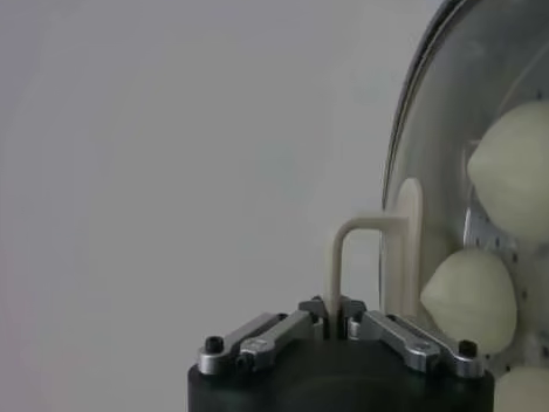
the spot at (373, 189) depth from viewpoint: 495 mm.
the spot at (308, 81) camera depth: 495 mm.
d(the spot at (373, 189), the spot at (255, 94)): 195 mm.
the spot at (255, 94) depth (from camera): 498 mm.
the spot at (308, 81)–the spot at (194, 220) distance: 233 mm.
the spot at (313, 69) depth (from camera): 495 mm.
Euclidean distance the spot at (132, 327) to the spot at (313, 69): 411 mm.
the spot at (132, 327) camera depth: 526 mm.
